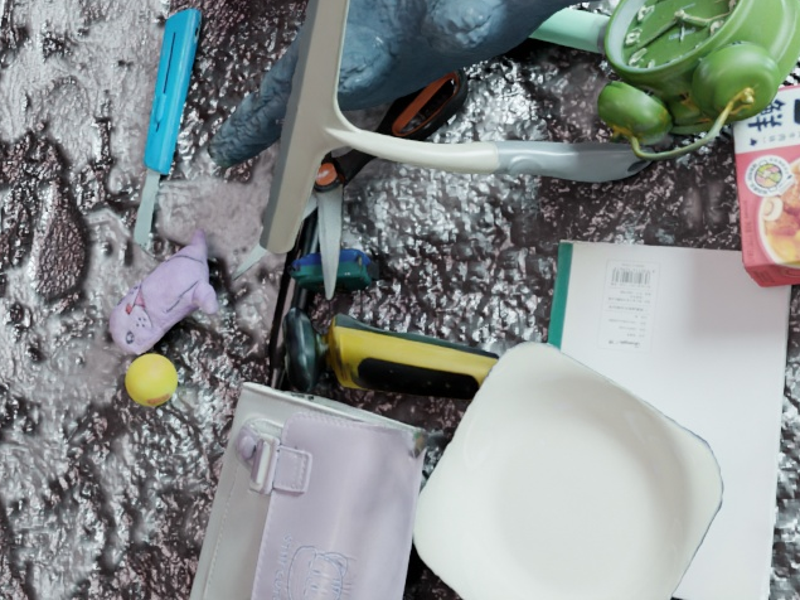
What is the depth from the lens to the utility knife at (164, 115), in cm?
98.0
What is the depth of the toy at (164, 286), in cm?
91.3
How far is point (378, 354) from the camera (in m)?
0.760
